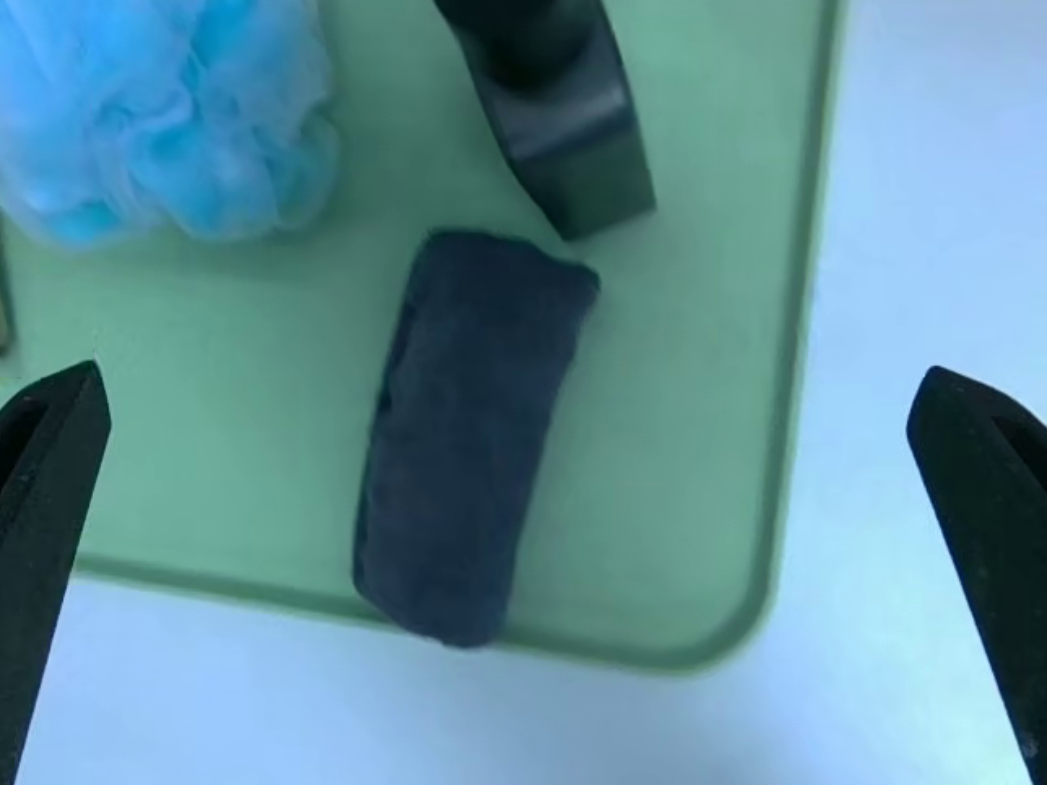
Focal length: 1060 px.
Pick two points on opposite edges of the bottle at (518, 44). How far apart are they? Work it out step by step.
Physical size: about 3.4 cm
Edges: (469, 68), (603, 6)
Size in the image = sqrt((603 - 469)^2 + (68 - 6)^2) = 148 px
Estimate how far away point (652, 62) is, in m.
0.347
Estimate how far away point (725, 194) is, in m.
0.340
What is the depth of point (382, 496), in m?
0.326
